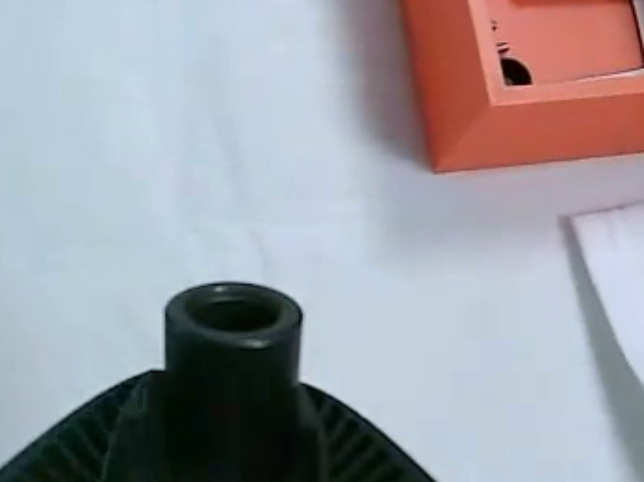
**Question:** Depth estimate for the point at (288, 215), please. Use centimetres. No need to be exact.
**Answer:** 26 centimetres

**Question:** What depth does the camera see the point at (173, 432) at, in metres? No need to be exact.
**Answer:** 0.13 metres

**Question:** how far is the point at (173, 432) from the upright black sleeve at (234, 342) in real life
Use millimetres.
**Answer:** 21 millimetres

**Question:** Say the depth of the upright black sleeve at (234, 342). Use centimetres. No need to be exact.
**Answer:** 12 centimetres

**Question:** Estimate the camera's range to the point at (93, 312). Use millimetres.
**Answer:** 240 millimetres

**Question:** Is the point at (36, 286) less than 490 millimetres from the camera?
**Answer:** Yep

